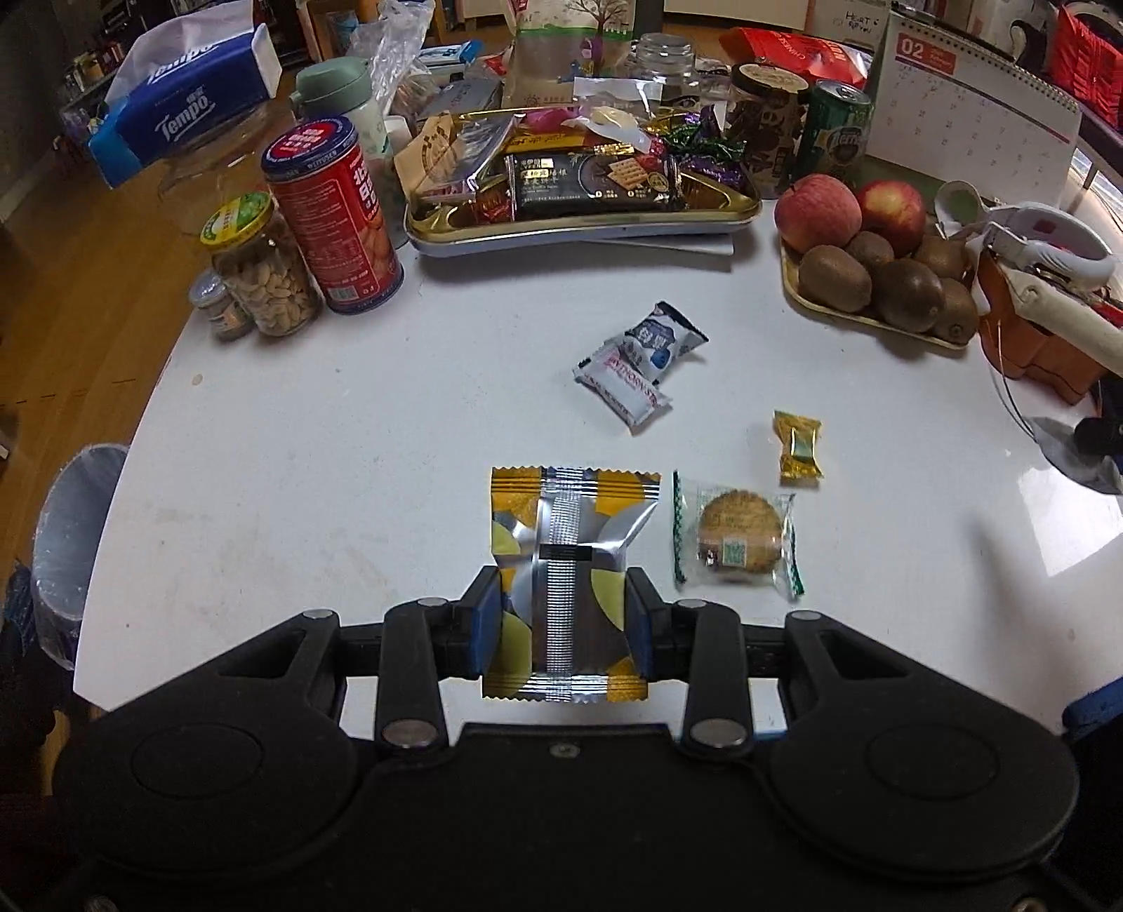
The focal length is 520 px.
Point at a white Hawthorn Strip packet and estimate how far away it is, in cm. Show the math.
Position in the image: (606, 372)
Edge pixels: (606, 402), (637, 370)
Size in the image = sqrt((637 - 606)^2 + (402 - 370)^2) = 45 px
True size ≈ 3.1 cm
Distance = focal length * true size / size in the image = 520 * 3.1 / 45 = 35.8 cm
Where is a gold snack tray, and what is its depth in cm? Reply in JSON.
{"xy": [789, 267], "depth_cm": 40.9}
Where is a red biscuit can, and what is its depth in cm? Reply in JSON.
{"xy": [317, 175], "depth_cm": 29.1}
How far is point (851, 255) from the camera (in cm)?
37.6
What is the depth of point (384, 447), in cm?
34.7
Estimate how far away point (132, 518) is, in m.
0.33
